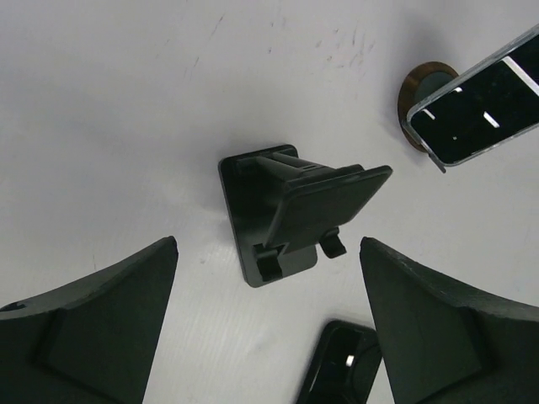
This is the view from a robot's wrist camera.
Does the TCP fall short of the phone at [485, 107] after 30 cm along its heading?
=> no
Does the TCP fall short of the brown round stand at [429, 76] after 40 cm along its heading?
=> no
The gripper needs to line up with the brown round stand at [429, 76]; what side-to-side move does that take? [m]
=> Roughly 0.161 m to the right for the brown round stand at [429, 76].
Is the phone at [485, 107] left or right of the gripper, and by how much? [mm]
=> Best guess: 183 mm to the right.
